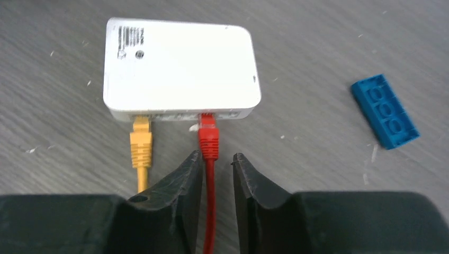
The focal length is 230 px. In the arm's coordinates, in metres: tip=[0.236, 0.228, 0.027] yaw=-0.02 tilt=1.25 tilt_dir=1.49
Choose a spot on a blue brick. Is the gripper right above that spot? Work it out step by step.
Blue brick: at (393, 127)
Spot straight below the gripper: (216, 158)
Error right in the picture ≈ 0.158 m
Error up in the picture ≈ 0.037 m
Picture right, in the arm's axes = (cos(yaw), sin(yaw)) = (cos(-0.02), sin(-0.02)) = (1.000, -0.020)
Picture up, in the arm's axes = (-sin(yaw), cos(yaw)) = (0.020, 1.000)
Move = error right * picture right + error up * picture up = 0.158 * (1.000, -0.020) + 0.037 * (0.020, 1.000) = (0.159, 0.034) m
Goal = tip + move = (0.236, 0.228) + (0.159, 0.034) = (0.395, 0.262) m
Distance to move = sqrt(0.159^2 + 0.034^2) = 0.163 m
Lined up (within 0.02 m)? 0.163 >= 0.02, so no
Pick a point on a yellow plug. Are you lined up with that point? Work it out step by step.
Yellow plug: at (141, 136)
Spot straight below the gripper: (216, 158)
Error right in the picture ≈ -0.048 m
Error up in the picture ≈ 0.010 m
Picture right, in the arm's axes = (cos(yaw), sin(yaw)) = (cos(-0.02), sin(-0.02)) = (1.000, -0.020)
Picture up, in the arm's axes = (-sin(yaw), cos(yaw)) = (0.020, 1.000)
Move = error right * picture right + error up * picture up = -0.048 * (1.000, -0.020) + 0.010 * (0.020, 1.000) = (-0.048, 0.011) m
Goal = tip + move = (0.236, 0.228) + (-0.048, 0.011) = (0.188, 0.239) m
Distance to move = sqrt((-0.048)^2 + 0.011^2) = 0.049 m
Lined up (within 0.02 m)? 0.049 >= 0.02, so no
